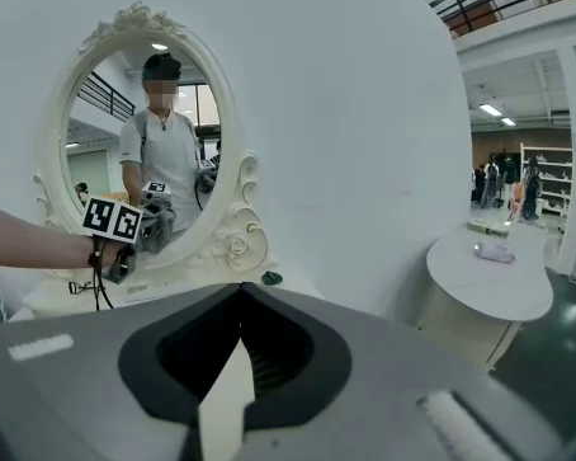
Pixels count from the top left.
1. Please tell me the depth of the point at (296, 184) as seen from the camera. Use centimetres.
50.0 centimetres
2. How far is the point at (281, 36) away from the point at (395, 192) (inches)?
24.6 inches
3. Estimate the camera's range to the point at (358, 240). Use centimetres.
65.2 centimetres
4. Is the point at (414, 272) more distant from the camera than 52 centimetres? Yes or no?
Yes
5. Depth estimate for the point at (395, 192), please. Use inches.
26.3 inches
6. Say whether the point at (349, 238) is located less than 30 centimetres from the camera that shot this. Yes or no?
No
